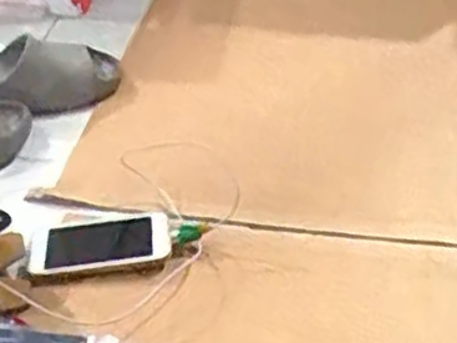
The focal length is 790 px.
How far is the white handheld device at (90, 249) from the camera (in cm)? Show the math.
Edge pixels: (28, 257), (171, 237)
True span ≈ 16.8 cm
Span in pixels = √((171 - 28)² + (257 - 237)²) = 144 px
Depth = focal length · true span / span in pixels = 790 · 16.8 / 144 = 92.2 cm
